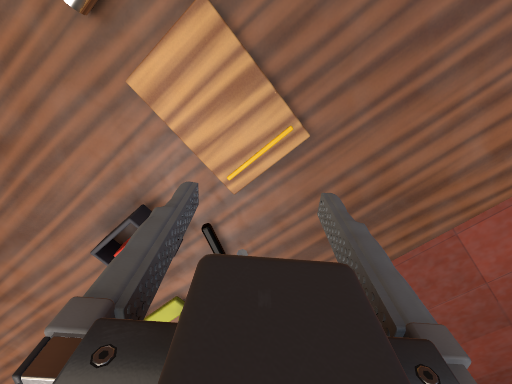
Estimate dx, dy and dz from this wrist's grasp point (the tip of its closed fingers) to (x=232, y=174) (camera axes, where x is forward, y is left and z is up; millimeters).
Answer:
(138, 31, 26)

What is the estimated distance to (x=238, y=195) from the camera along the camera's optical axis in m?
0.331

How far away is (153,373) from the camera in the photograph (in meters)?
0.049

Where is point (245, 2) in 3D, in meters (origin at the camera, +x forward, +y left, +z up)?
(0.243, 0.010, 0.185)

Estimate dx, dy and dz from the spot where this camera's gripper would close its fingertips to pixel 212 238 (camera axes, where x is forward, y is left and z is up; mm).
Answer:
(177, 62, -60)

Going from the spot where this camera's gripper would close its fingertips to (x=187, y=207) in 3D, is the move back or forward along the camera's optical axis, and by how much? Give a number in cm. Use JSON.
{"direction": "back", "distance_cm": 3.2}

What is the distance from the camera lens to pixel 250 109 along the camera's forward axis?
0.910ft

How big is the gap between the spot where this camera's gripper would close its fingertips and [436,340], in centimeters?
11.6

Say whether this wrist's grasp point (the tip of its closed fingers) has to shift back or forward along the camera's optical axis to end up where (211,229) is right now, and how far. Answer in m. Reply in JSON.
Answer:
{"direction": "forward", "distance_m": 0.175}

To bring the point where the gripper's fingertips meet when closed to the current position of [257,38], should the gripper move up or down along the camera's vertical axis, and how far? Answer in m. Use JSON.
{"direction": "up", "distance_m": 0.161}

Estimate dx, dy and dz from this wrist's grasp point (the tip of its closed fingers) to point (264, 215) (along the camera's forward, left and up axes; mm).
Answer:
(174, -10, -28)

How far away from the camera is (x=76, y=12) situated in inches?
9.91

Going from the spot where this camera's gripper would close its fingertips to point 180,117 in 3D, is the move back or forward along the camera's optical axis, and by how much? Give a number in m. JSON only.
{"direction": "forward", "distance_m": 0.115}

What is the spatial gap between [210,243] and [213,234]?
1.4 cm

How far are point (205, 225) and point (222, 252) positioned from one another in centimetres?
4.9

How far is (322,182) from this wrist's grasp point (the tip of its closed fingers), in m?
0.173

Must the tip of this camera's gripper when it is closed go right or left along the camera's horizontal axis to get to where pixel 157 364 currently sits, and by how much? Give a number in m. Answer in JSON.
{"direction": "left", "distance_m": 0.022}

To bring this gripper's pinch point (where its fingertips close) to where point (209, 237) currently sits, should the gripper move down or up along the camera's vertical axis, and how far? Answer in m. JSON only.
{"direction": "down", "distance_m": 0.058}

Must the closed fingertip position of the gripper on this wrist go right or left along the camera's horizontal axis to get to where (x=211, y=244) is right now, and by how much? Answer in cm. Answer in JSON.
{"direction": "left", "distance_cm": 6.4}
